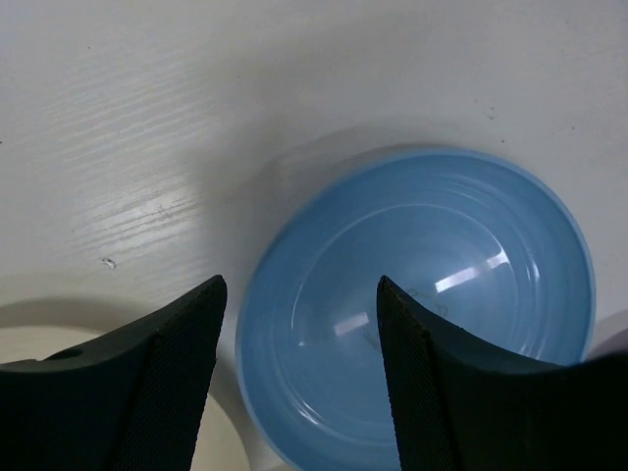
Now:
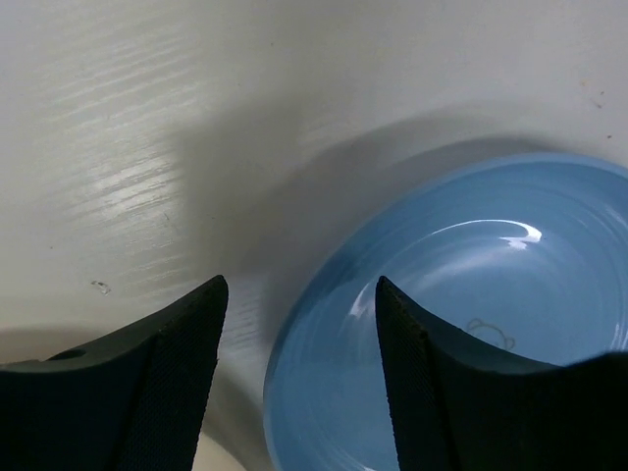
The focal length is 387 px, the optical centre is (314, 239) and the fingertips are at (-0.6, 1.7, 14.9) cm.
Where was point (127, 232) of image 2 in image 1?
[133, 218]
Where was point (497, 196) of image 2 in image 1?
[417, 186]
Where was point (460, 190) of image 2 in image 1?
[386, 180]
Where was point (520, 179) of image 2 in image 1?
[434, 172]
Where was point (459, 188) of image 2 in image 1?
[385, 178]
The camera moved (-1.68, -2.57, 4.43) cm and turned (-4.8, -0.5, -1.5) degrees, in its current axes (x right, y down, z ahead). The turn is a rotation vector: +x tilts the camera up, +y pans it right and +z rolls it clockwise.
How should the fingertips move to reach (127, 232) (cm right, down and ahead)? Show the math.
Same point in image 1: (133, 218)
Lens distortion: small
With the camera's turn undone = (133, 218) rotated by (4.8, 0.5, 1.5) degrees = (137, 181)
Shift in y = 181 − 232 = -51 px
Pixels from centre = 181 − 239 = -58 px
Depth = (focal length × move down − pixels from centre × move ahead) / shift = (387 × (-2.57) − (-58) × 4.43) / (-51) = (-994.59 − (-256.94)) / (-51) = -737.65 / (-51) = 14.5 cm
Right of the camera = (x − centre x) × depth / focal length = (127 − 314) × 14.5 / 387 = -7.0 cm
Down from the camera = (y − centre y) × depth / focal length = (232 − 239) × 14.5 / 387 = -0.3 cm
Offset = (right, down, depth) − fingertips = (-7.0, -0.3, 14.5) − (-0.6, 1.7, 14.9) = (-6.4, -2.0, -0.4) cm
Between the fingers? no
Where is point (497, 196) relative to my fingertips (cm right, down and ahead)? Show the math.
Same point in image 1: (417, 186)
Lens distortion: small
With the camera's turn undone = (417, 186) rotated by (4.8, 0.5, 1.5) degrees = (424, 155)
Shift in x = 424 − 497 = -73 px
Pixels from centre = 424 − 314 = 110 px
Depth = (focal length × move right − pixels from centre × move ahead) / shift = (387 × (-1.68) − 110 × 4.43) / (-73) = (-650.16 − 487.3) / (-73) = -1137.46 / (-73) = 15.6 cm
Right of the camera = (x − centre x) × depth / focal length = (497 − 314) × 15.6 / 387 = 7.4 cm
Down from the camera = (y − centre y) × depth / focal length = (196 − 239) × 15.6 / 387 = -1.7 cm
Offset = (right, down, depth) − fingertips = (7.4, -1.7, 15.6) − (-0.6, 1.7, 14.9) = (8.0, -3.4, 0.7) cm
Between the fingers? no
